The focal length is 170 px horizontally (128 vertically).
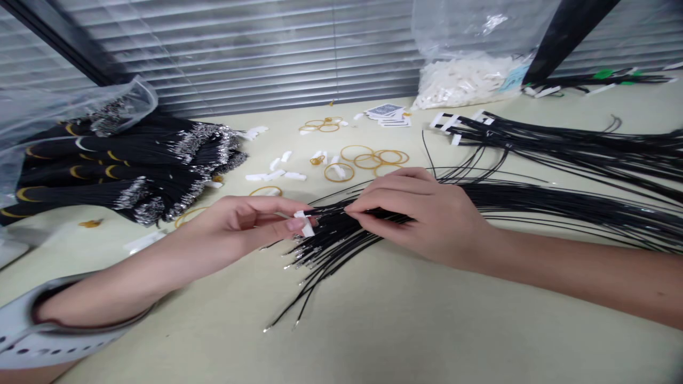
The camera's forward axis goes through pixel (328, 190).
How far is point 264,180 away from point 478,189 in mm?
258

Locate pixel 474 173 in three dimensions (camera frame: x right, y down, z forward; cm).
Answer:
(18.1, -2.8, 20.8)

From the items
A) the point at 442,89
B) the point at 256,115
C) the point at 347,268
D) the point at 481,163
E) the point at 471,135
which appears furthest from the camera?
the point at 256,115

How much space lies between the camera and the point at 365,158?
255 millimetres

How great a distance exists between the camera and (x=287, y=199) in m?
0.143

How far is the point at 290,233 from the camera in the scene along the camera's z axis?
133mm

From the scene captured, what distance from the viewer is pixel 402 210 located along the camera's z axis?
0.106 m

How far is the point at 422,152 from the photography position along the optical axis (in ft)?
0.833

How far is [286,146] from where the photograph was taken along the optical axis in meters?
0.303

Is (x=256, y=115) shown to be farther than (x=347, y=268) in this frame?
Yes

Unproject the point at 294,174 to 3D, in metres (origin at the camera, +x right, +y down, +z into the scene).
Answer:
(-0.047, -0.030, 0.235)

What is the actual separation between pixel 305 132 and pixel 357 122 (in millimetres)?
110

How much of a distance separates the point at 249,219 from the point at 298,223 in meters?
0.050

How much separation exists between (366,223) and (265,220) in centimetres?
9.6

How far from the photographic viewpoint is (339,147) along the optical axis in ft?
0.934

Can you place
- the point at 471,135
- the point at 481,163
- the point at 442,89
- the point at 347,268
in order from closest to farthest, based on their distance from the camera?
the point at 347,268, the point at 481,163, the point at 471,135, the point at 442,89

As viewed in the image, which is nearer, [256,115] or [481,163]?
[481,163]

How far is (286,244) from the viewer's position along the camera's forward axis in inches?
6.33

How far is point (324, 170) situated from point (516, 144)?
10.66 inches

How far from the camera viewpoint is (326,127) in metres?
0.344

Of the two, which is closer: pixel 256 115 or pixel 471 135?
pixel 471 135

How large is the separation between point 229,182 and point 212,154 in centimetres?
6.3

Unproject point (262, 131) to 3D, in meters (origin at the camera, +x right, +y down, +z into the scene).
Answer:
(-0.139, -0.165, 0.353)
